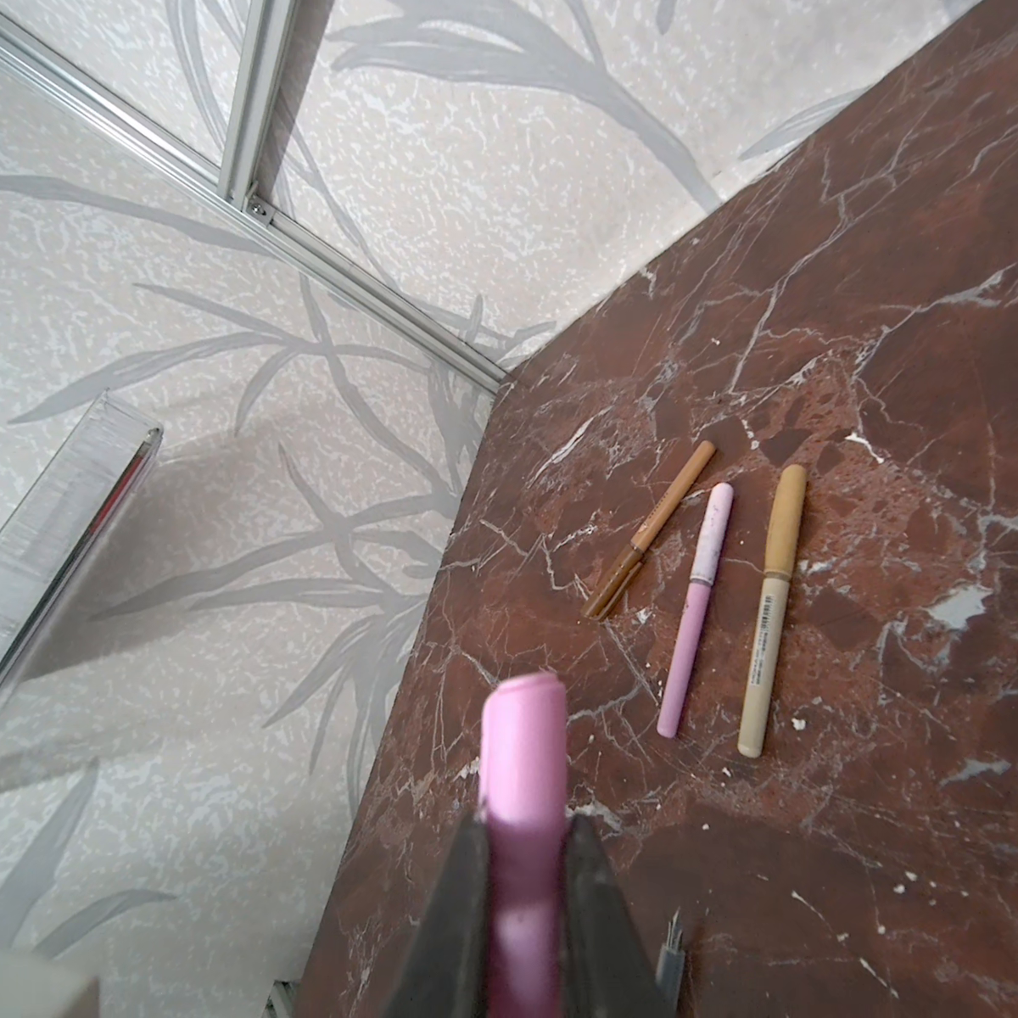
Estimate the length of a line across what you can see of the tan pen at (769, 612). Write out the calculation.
True span ≈ 14.0 cm
Endpoints: (745, 756), (794, 465)
Apparent span = sqrt((794 - 745)^2 + (756 - 465)^2) = 295 px
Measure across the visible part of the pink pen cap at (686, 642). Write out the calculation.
True span ≈ 14.0 cm
Endpoints: (665, 736), (723, 483)
Apparent span = sqrt((723 - 665)^2 + (736 - 483)^2) = 260 px
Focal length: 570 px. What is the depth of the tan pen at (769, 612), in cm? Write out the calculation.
Distance from the camera = focal length * true span / apparent span = 570 * 14.0 / 295 = 27.1 cm
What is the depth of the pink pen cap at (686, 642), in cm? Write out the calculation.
Distance from the camera = focal length * true span / apparent span = 570 * 14.0 / 260 = 30.7 cm
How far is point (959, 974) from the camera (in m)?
0.18
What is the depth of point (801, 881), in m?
0.23
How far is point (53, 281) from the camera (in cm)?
59.9
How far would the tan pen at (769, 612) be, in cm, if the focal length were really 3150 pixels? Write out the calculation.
Distance from the camera = focal length * true span / apparent span = 3150 * 14.0 / 295 = 149.5 cm
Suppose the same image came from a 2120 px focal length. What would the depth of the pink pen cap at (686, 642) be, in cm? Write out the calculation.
Distance from the camera = focal length * true span / apparent span = 2120 * 14.0 / 260 = 114.2 cm
